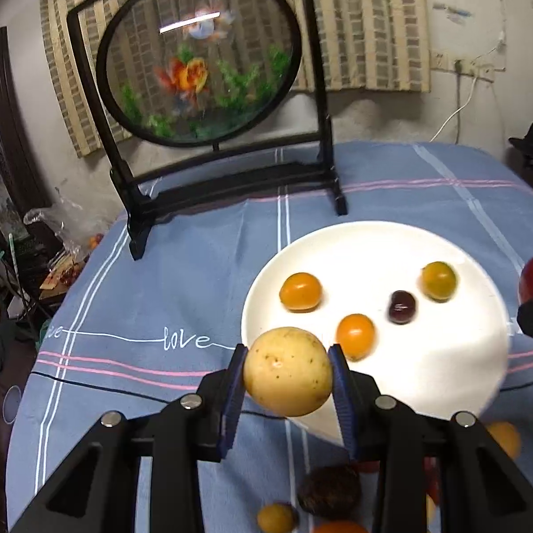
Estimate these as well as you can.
A robot must reject the incorrect claim about distance to the camera. Which does it reject: the round orange-yellow fruit at [300, 293] is nearer or the yellow fruit at [285, 368] is nearer?

the round orange-yellow fruit is nearer

Assuming grippers parked at each side edge of the image and the closer one picks things up, will the left gripper pick up the white oval plate at [443, 363]?

no

To move the white oval plate at [443, 363] toward the frame edge it is already nearest, should the wrist yaw right or left?

left

